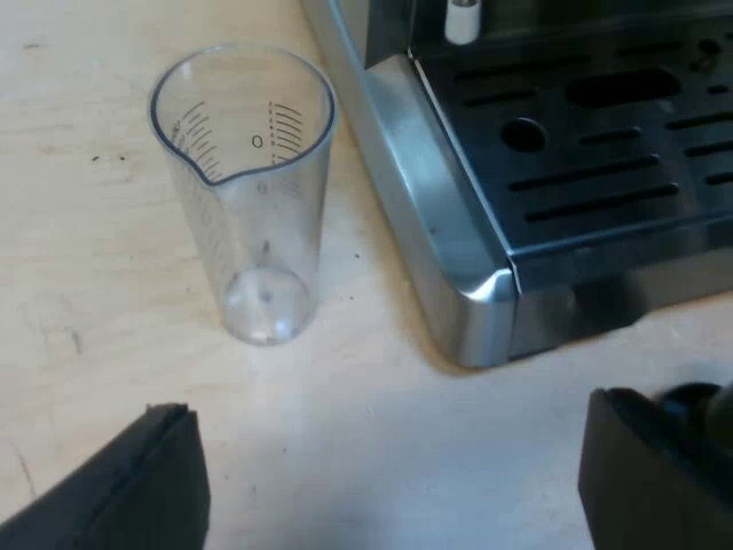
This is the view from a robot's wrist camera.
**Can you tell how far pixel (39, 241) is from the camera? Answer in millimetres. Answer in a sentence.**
Pixel (39, 241) is at a depth of 301 mm.

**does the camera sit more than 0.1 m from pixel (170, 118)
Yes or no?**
Yes

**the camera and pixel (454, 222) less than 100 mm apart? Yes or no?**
No

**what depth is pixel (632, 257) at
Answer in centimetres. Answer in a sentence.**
In this image, the depth of pixel (632, 257) is roughly 25.6 cm.

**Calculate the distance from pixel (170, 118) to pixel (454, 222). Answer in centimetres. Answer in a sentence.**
Going straight from pixel (170, 118) to pixel (454, 222) covers 10.7 cm.

